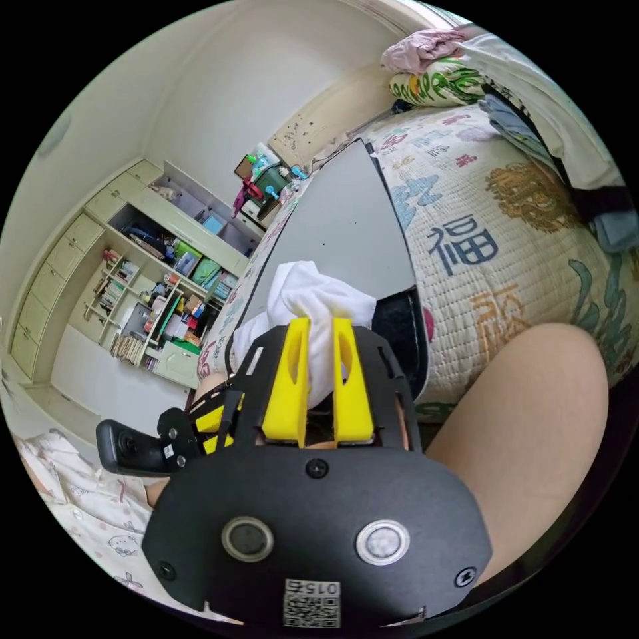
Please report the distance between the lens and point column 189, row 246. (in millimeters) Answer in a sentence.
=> From where the picture was taken, point column 189, row 246 is about 2911 mm away.
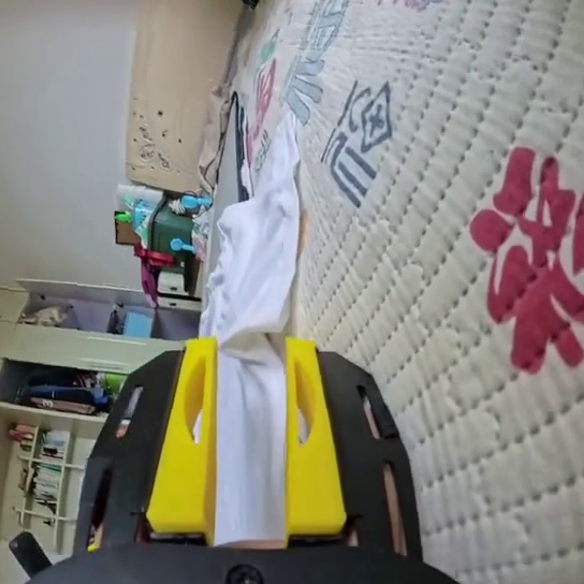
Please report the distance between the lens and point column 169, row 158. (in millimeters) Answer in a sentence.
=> From where the picture was taken, point column 169, row 158 is about 2468 mm away.
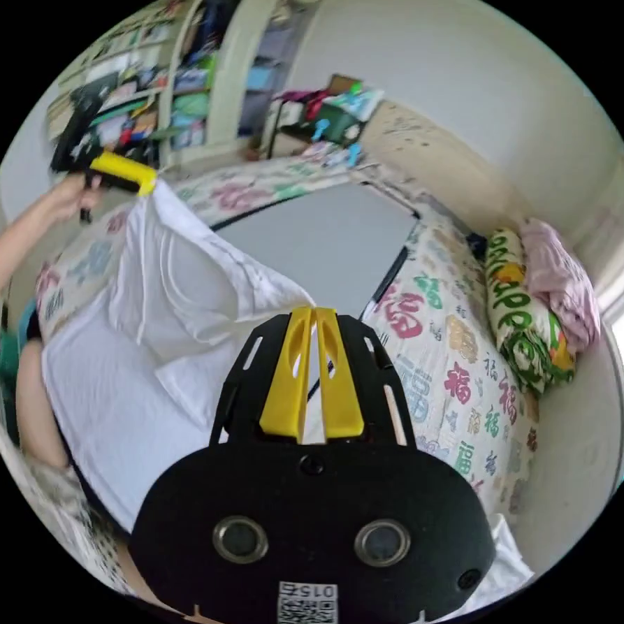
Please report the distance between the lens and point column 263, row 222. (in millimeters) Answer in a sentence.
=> From where the picture was taken, point column 263, row 222 is about 726 mm away.
